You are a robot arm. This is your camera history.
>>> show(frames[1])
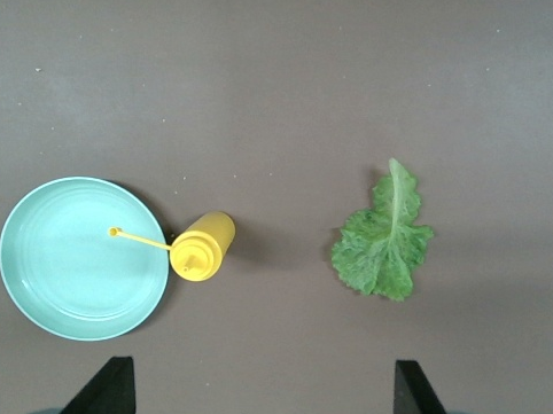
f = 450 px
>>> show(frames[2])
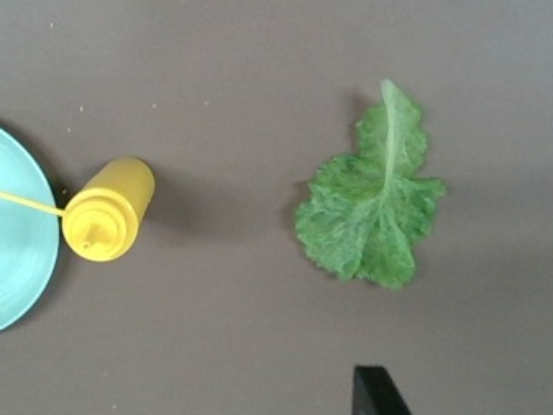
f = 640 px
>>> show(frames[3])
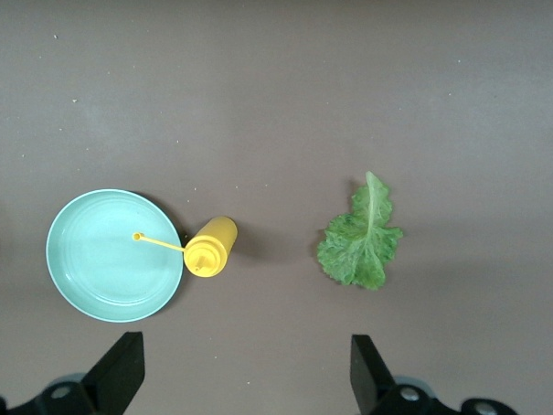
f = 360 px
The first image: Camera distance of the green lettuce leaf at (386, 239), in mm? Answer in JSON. {"estimate_mm": 524}
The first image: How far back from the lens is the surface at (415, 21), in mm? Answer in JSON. {"estimate_mm": 513}
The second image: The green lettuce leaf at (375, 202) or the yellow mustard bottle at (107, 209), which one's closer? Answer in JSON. {"estimate": "yellow mustard bottle"}
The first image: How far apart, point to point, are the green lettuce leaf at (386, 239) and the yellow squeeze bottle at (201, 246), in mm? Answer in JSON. {"estimate_mm": 233}
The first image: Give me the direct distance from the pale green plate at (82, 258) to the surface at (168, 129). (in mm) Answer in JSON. {"estimate_mm": 190}
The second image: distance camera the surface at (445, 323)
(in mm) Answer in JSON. {"estimate_mm": 581}
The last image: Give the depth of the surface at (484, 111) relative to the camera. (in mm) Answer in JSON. {"estimate_mm": 504}
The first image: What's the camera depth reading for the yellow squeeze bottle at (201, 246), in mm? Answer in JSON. {"estimate_mm": 400}
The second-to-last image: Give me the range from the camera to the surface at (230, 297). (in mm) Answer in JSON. {"estimate_mm": 559}
